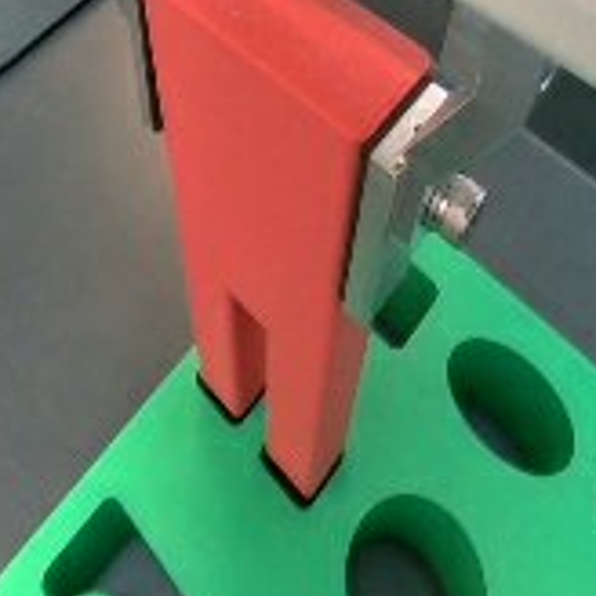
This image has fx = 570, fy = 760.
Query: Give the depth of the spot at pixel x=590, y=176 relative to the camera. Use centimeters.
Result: Somewhere near 36.9 centimeters.
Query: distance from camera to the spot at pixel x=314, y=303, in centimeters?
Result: About 14.0 centimeters from the camera.
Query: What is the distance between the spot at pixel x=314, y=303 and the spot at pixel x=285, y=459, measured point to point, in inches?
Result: Best guess: 3.3 inches.
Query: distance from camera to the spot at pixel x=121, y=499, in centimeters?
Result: Close to 22.8 centimeters.
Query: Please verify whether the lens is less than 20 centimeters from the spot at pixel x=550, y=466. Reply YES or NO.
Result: NO
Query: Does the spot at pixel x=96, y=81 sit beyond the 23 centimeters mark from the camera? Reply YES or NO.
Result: YES
